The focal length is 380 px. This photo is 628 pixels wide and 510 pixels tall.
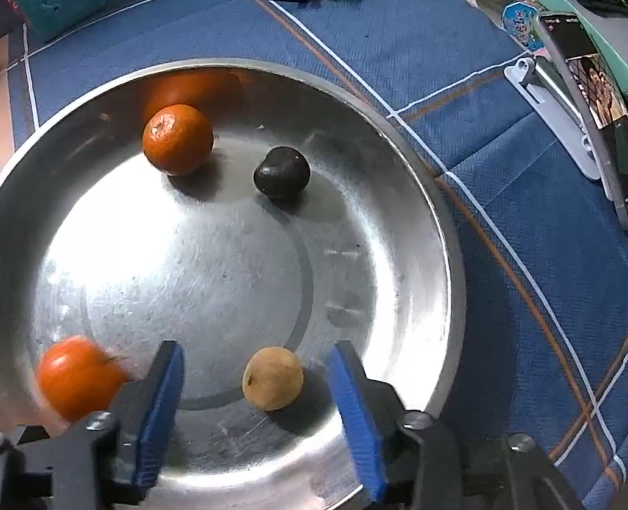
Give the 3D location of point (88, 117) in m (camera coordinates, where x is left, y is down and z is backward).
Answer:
(0.121, -0.077, -0.167)

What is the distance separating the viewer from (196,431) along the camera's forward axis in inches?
5.73

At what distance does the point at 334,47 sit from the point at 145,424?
25.3 cm

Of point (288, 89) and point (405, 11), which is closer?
point (288, 89)

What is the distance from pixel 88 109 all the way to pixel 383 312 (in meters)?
0.186

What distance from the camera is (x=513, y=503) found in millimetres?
54

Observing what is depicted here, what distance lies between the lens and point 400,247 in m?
0.170

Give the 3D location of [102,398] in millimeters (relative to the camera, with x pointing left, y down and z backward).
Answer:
(78, 55, -117)

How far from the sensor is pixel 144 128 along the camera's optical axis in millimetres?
186

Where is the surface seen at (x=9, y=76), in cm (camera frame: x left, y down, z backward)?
(24.6, -15.3, -20.7)

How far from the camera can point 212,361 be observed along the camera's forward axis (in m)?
0.158

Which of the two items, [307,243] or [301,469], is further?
[307,243]

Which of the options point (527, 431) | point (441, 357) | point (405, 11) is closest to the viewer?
point (441, 357)

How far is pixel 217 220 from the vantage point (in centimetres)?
18.2

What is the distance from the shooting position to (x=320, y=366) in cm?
16.1

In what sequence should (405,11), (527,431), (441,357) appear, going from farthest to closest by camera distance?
(405,11)
(527,431)
(441,357)

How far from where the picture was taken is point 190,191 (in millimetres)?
186

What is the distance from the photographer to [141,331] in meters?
0.158

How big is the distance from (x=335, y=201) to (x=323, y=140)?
3.3cm

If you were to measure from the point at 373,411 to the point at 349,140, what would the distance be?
13.6 cm

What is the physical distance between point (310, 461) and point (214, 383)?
5.5cm

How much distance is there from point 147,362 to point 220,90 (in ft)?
0.479

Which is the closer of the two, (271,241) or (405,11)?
(271,241)
